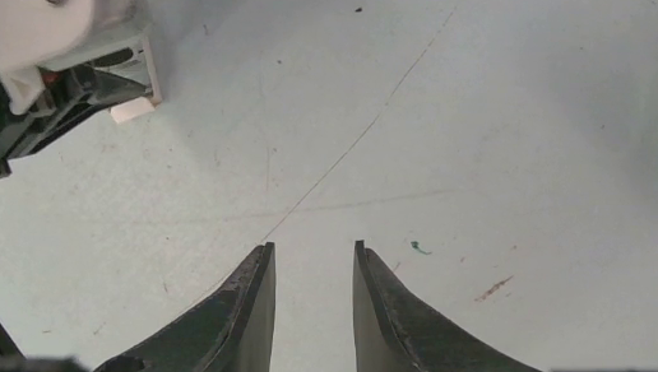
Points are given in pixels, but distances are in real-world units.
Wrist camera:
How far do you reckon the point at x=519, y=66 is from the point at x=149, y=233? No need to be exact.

The distance from the point at x=519, y=66 to the point at x=149, y=233 is 24 cm.

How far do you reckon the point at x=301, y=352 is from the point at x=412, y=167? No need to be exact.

The distance from the point at x=301, y=352 to the point at x=412, y=167 is 13 cm.

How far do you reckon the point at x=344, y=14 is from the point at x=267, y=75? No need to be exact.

The distance from the point at x=344, y=14 to the point at x=267, y=75 is 6 cm.

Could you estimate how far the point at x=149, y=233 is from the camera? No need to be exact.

Measured from the camera, the point at x=149, y=233 is 35 cm away.

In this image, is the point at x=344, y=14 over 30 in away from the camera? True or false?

False.

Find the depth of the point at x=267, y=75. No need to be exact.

Relative to the camera, the point at x=267, y=75 sits at a depth of 34 cm.

